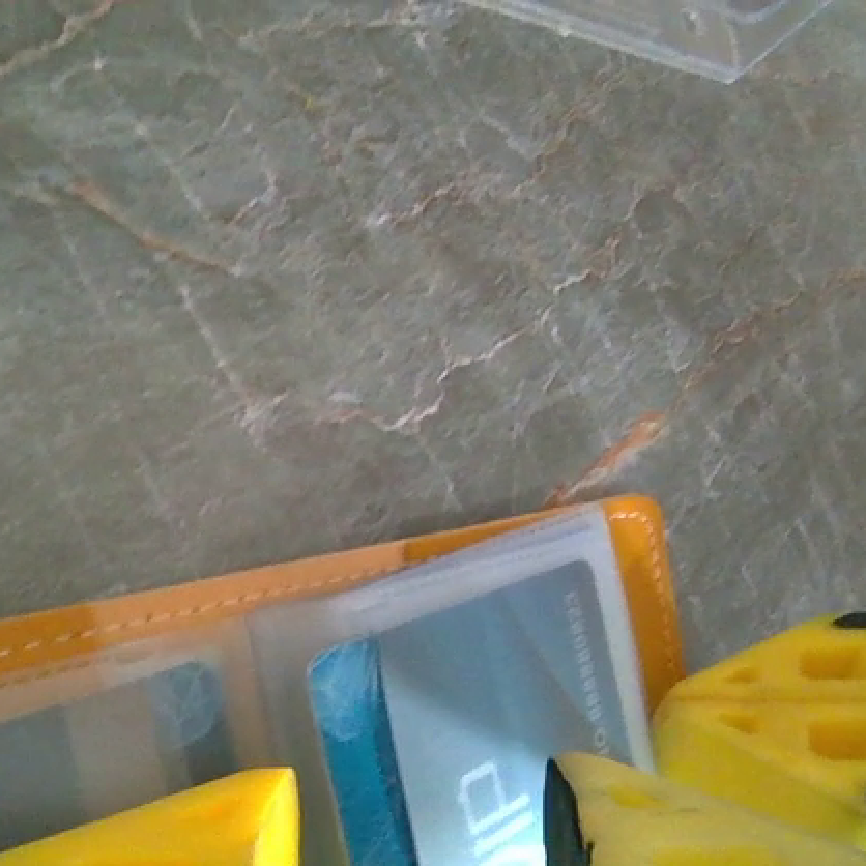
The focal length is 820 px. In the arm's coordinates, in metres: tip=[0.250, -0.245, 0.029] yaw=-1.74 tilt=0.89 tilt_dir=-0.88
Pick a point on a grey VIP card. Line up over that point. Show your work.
Grey VIP card: at (500, 684)
Spot straight below the gripper: (373, 790)
Error right in the image ≈ 0.019 m
Error up in the image ≈ 0.012 m
Image right, in the arm's axes = (cos(yaw), sin(yaw)) = (cos(-1.74), sin(-1.74)) = (-0.168, -0.986)
Image up, in the arm's axes = (-sin(yaw), cos(yaw)) = (0.986, -0.168)
Move = error right · image right + error up · image up = 0.019 · (-0.168, -0.986) + 0.012 · (0.986, -0.168) = (0.009, -0.021) m
New position = tip + move = (0.250, -0.245) + (0.009, -0.021) = (0.259, -0.266) m
Length of the move = √(0.009² + (-0.021)²) = 0.023 m
Already lined up (within 0.02 m)? 0.023 ≥ 0.02, so no
